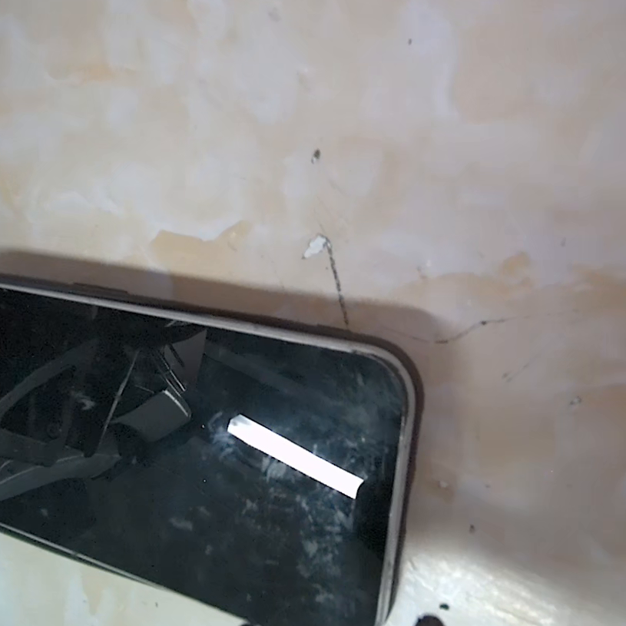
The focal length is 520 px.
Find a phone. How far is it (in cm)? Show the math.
Pixel: (190, 448)
Edge pixels: (141, 580), (191, 308)
Apparent size = √((191 - 141)² + (580 - 308)²) = 277 px
Real size ≈ 7.5 cm
Distance = focal length × real size / apparent size = 520 × 7.5 / 277 = 14.1 cm
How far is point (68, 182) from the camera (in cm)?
15.3
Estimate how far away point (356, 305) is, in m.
0.131
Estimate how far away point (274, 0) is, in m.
0.129
